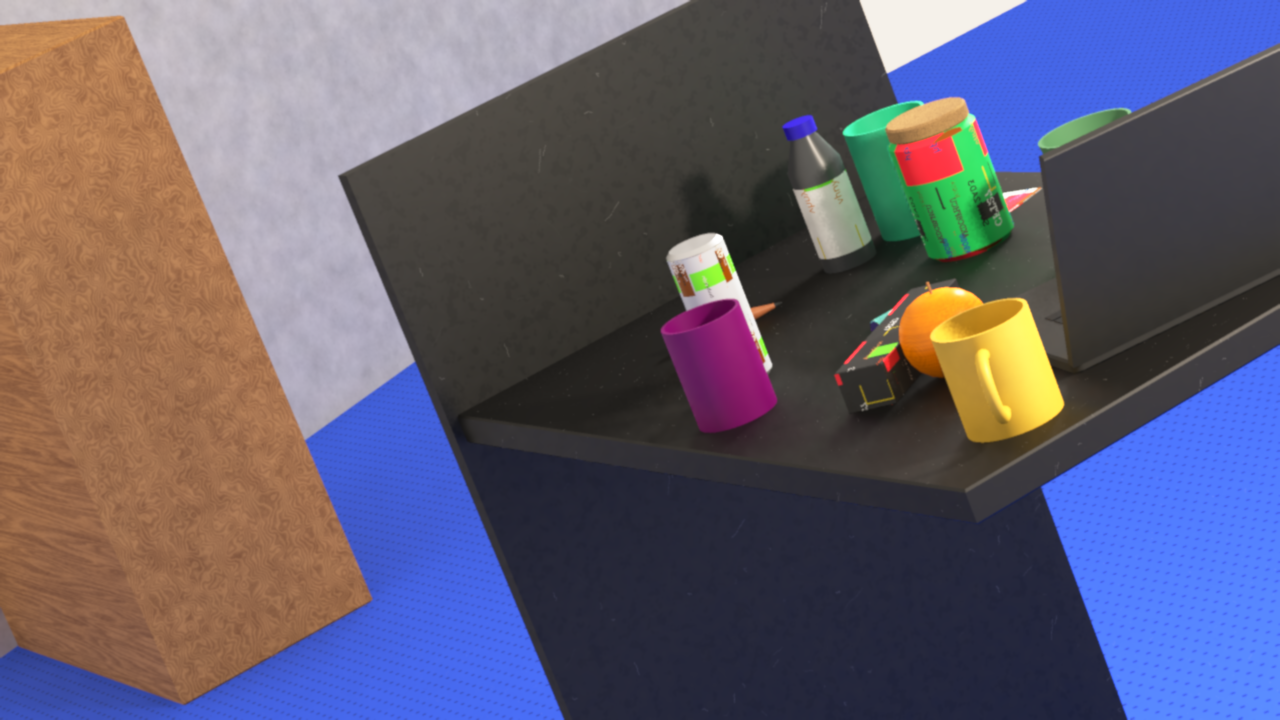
[request] Depth reading at the bottle at [826, 199]?
(A) 26 feet
(B) 12 feet
(C) 8 feet
(D) 17 feet
[reply] B
[request] Estimate how far from the lens the mug at [719, 365] is.
(A) 22 feet
(B) 5 feet
(C) 10 feet
[reply] C
[request] Farther one, the spot at pixel [955, 673] or the laptop at [1161, 215]?
(A) the laptop at [1161, 215]
(B) the spot at pixel [955, 673]
[reply] B
[request] Say the depth of the spot at pixel [880, 256].
(A) 5 feet
(B) 12 feet
(C) 8 feet
(D) 17 feet
[reply] B
[request] closer one? the spot at pixel [1252, 81] / the spot at pixel [279, 625]
(A) the spot at pixel [279, 625]
(B) the spot at pixel [1252, 81]
[reply] B
